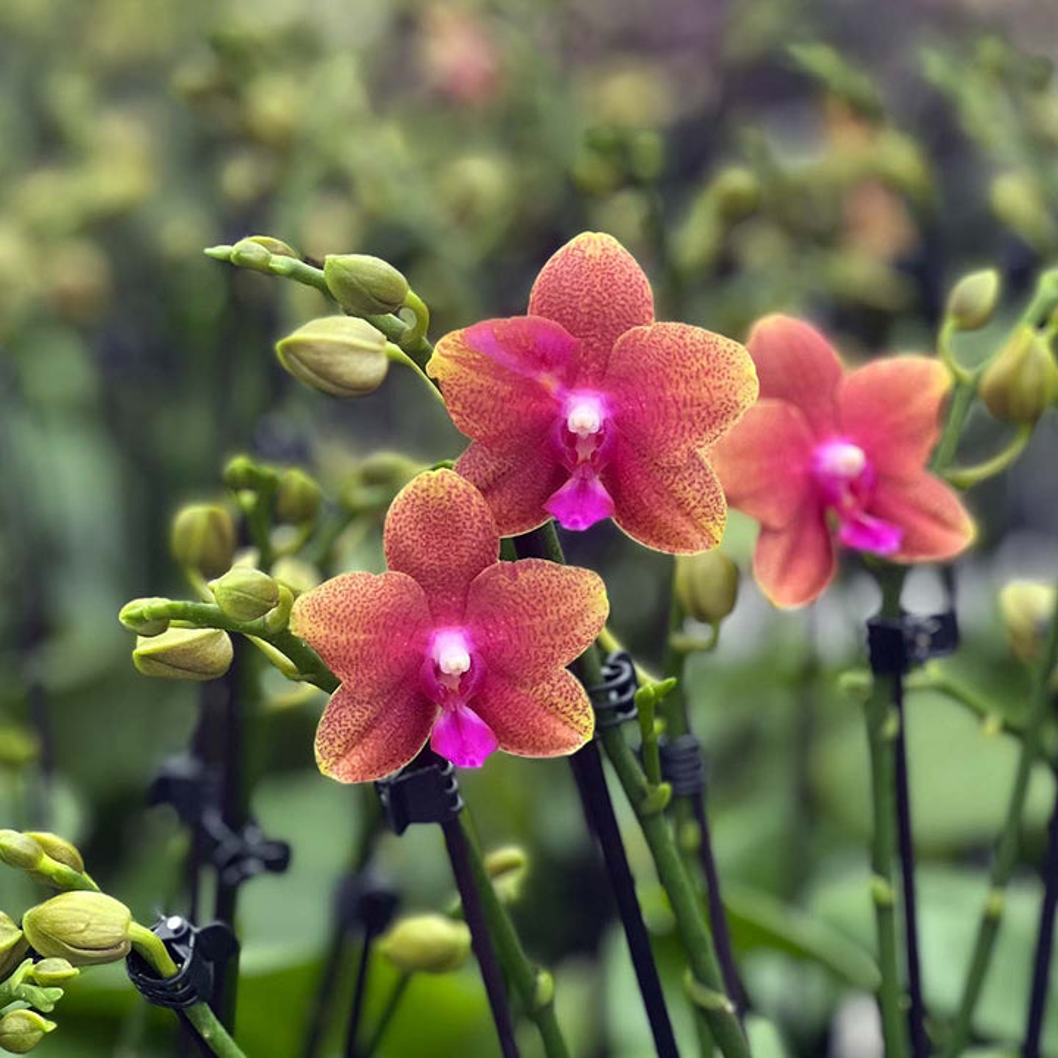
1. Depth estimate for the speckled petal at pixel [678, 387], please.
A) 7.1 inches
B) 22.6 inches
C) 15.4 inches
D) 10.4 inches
C) 15.4 inches
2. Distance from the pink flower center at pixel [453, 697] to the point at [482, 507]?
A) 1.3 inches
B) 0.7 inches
A) 1.3 inches
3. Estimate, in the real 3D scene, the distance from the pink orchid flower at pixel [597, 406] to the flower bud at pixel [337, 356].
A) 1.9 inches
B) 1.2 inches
A) 1.9 inches
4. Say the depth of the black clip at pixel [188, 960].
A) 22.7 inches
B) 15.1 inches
B) 15.1 inches
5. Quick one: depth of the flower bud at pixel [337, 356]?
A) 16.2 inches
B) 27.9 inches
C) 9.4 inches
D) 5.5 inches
A) 16.2 inches
